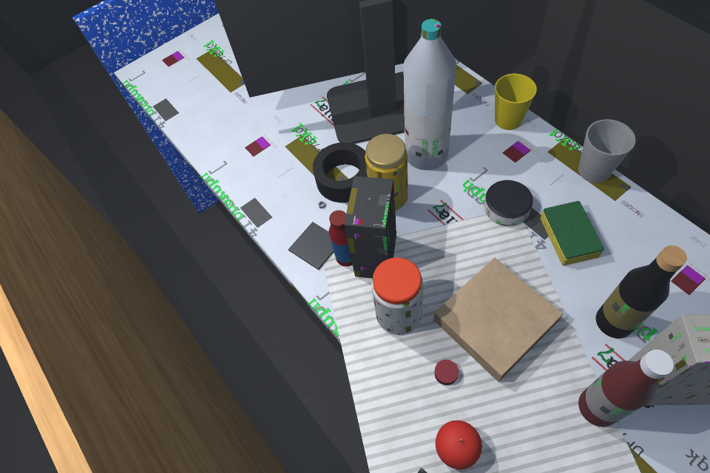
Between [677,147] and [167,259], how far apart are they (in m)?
1.476

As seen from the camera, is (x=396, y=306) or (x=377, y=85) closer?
(x=396, y=306)

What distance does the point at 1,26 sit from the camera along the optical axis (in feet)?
6.943

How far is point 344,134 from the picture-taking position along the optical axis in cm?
112.0

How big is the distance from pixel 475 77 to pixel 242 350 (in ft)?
3.299

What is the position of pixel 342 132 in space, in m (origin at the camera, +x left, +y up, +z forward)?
(0.026, 0.220, 1.123)

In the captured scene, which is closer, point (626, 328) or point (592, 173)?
point (626, 328)

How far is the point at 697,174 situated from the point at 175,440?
1.062 m

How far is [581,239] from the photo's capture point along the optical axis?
92.0 cm

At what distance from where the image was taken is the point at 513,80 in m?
1.062

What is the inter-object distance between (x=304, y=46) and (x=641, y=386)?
2.532 feet

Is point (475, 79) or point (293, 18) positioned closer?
point (293, 18)

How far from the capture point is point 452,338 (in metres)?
0.882

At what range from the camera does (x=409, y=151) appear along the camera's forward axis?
1044 mm

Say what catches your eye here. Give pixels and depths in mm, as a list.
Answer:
- cup (512, 92): 1085 mm

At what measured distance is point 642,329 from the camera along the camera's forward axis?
0.864 m

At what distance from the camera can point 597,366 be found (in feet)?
2.761

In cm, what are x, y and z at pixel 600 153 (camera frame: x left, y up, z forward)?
(-43.0, 14.6, 93.0)
